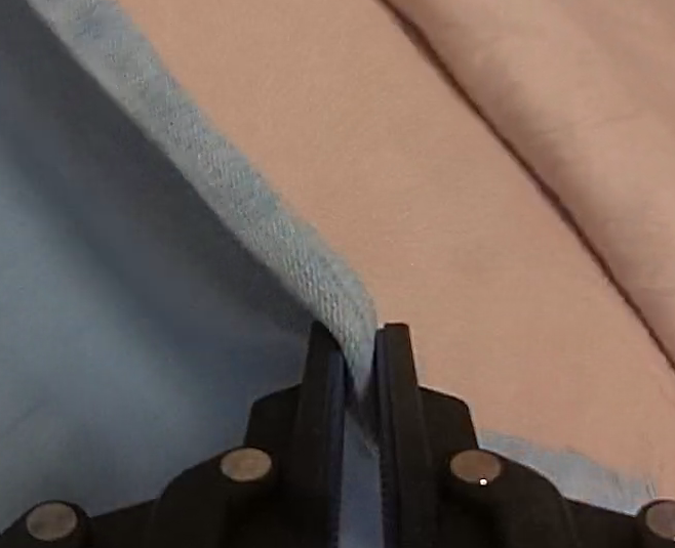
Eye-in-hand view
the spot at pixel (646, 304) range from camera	46.1 centimetres
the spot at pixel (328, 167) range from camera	38.7 centimetres
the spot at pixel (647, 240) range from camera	45.5 centimetres
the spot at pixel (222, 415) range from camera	16.3 centimetres
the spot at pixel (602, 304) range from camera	45.1 centimetres
